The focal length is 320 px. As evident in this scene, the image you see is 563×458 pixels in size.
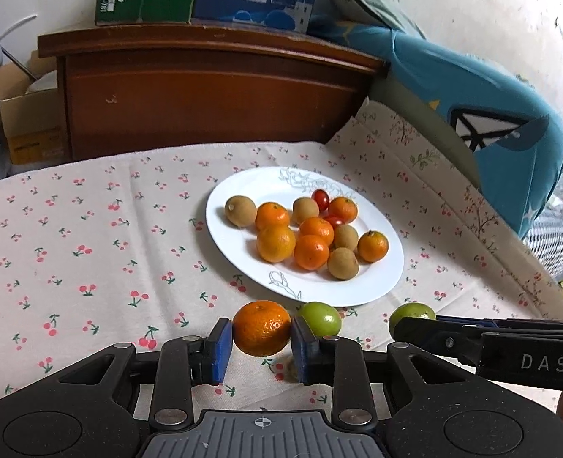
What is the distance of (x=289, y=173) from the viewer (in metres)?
0.38

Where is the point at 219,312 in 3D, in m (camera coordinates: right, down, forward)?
(-0.045, 0.061, 0.224)

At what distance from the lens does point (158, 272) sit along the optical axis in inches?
9.34

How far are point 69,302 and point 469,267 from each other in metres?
0.42

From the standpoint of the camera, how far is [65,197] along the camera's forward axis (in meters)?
0.27

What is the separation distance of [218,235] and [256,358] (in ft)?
0.36

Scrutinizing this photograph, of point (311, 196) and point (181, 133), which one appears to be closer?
point (311, 196)

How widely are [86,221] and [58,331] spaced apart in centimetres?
12.1

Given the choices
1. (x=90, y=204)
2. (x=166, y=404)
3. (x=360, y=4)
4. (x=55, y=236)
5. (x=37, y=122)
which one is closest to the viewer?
(x=166, y=404)

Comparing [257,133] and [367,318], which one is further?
[257,133]

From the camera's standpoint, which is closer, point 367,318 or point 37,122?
point 367,318

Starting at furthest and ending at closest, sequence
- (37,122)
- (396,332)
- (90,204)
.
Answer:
(37,122) > (90,204) > (396,332)

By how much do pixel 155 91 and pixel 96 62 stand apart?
88mm

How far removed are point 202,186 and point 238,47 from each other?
18.0cm

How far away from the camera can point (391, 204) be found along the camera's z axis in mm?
414

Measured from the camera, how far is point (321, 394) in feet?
0.62

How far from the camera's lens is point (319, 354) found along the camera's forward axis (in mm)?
104

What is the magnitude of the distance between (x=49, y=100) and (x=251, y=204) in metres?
0.41

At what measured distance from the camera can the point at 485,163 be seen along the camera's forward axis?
0.31 metres

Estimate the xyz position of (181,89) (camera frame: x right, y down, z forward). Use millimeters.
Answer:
(-125, -181, 362)

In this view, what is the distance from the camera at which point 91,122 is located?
0.34m

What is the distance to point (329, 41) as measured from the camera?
0.55 metres

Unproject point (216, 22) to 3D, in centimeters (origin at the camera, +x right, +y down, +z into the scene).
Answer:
(-11.5, -38.7, 48.7)
